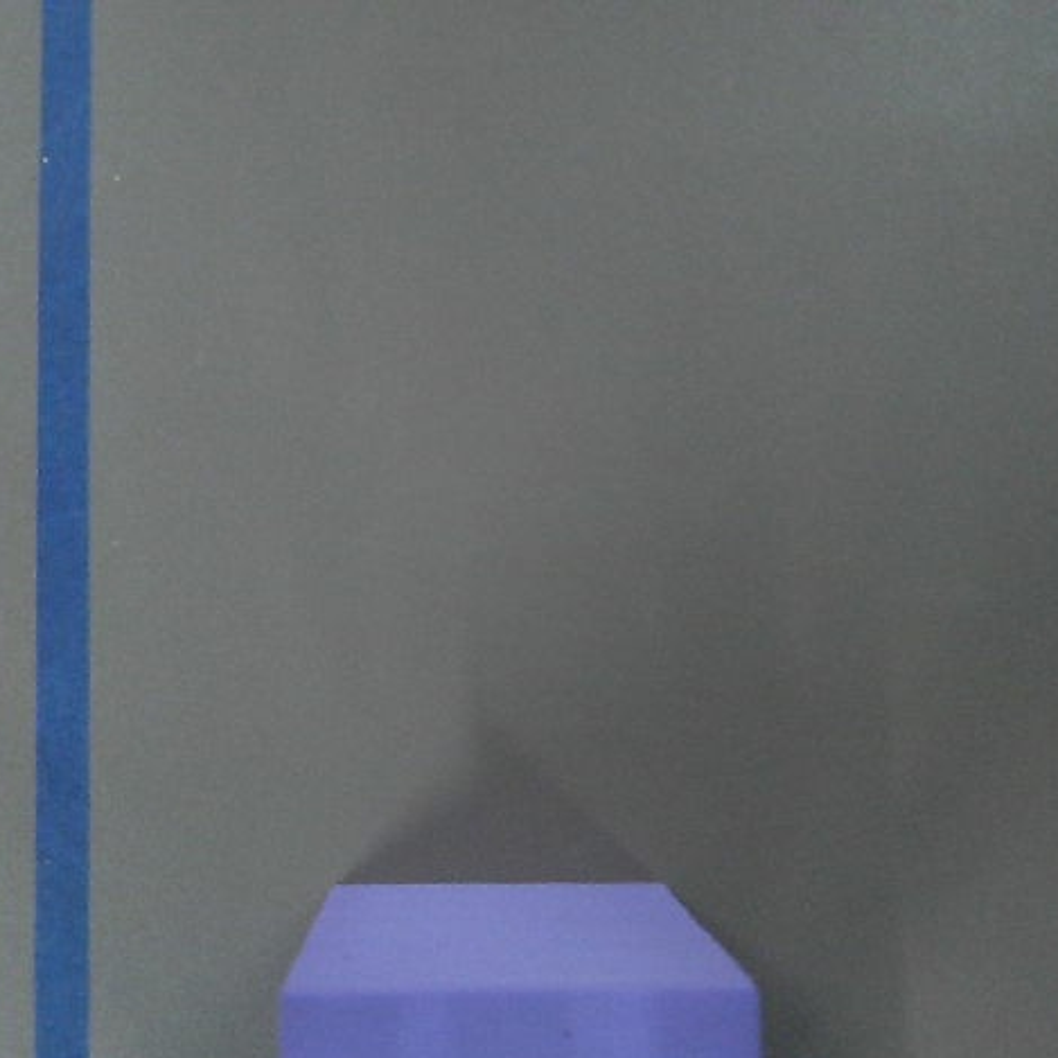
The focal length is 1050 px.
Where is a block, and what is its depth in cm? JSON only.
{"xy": [420, 982], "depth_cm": 13.5}
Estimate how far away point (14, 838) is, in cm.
19.9
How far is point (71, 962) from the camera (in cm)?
19.6
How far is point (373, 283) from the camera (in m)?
0.21
